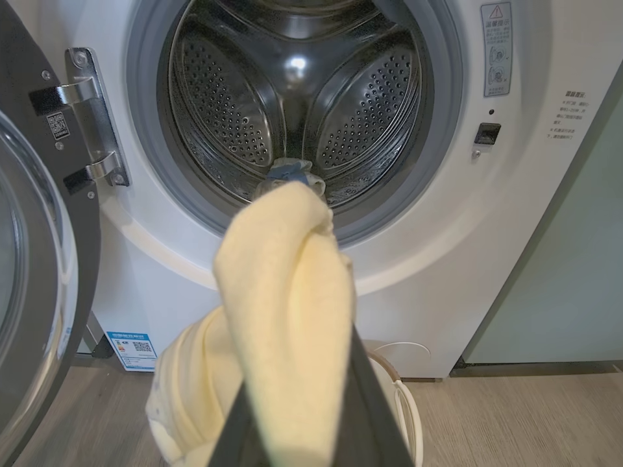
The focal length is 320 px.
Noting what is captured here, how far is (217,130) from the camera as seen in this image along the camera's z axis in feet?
1.31

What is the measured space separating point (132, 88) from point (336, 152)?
239 mm

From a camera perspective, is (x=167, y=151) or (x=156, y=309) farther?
(x=156, y=309)

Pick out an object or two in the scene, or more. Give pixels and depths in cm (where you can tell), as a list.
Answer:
- steel drum (299, 97): 37.9 cm
- pale yellow garment (280, 312)

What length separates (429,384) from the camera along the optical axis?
0.62 metres

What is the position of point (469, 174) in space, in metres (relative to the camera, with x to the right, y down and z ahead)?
(0.180, -0.067, 0.357)

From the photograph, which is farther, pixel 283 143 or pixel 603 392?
pixel 603 392

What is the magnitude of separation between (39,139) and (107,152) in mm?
84

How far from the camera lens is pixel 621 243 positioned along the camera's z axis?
0.40 meters

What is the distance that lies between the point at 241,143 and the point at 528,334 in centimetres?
54.6

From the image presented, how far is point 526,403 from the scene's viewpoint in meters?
0.60

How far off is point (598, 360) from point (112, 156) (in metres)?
0.86

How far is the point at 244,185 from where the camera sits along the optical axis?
0.45 m

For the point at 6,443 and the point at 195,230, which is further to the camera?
the point at 195,230

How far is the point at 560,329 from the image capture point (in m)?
0.51

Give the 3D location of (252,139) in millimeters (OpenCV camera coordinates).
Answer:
(-78, -124, 412)

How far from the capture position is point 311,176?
17.12 inches

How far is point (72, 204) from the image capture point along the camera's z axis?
0.29 metres
